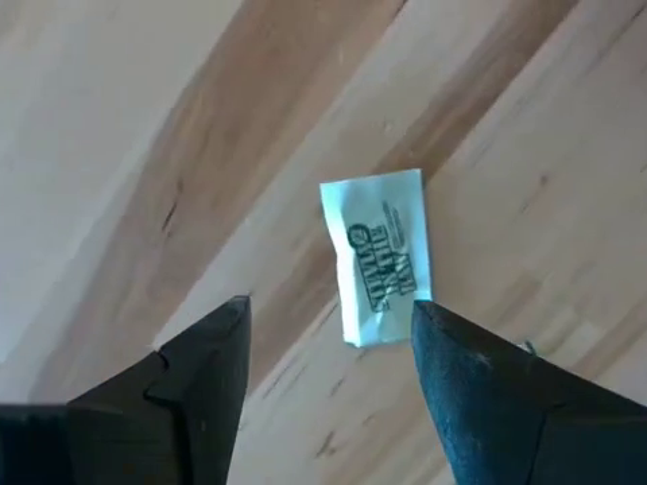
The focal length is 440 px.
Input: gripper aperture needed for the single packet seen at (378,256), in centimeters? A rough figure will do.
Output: Something like 3 cm.
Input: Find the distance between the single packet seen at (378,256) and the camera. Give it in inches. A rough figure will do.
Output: About 6 in from the camera.
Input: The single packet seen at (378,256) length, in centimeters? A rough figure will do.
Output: I'd say 6 cm.
